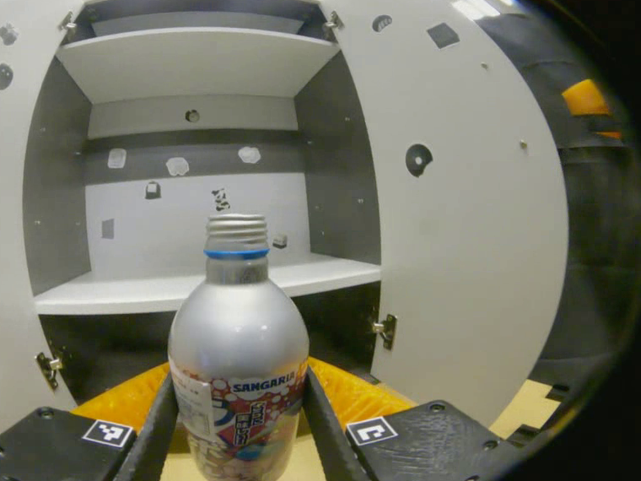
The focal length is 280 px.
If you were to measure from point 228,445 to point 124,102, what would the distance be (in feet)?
2.208

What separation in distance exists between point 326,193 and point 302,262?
0.534 feet

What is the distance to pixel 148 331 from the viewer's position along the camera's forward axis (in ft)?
1.398

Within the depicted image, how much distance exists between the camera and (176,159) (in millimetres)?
480

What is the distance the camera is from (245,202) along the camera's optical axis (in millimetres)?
557

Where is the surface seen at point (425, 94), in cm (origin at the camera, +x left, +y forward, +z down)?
(-13.8, 25.7, -18.7)

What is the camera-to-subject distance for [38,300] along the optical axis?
0.170 meters

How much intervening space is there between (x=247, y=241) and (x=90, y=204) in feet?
1.735

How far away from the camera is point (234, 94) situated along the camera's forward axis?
0.529m

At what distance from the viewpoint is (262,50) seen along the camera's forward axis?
364 mm

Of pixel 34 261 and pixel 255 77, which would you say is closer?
pixel 34 261

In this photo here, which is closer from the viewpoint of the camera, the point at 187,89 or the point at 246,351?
the point at 246,351

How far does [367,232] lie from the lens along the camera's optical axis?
0.434m

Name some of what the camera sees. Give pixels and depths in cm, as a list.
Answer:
- silver bottle [239,338]: 8.6 cm

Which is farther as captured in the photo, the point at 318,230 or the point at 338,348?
the point at 318,230

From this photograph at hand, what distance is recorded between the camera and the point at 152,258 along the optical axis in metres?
0.469

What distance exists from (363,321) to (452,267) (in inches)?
7.60

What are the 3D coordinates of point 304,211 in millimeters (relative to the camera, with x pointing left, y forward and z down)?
(37, 623, -76)
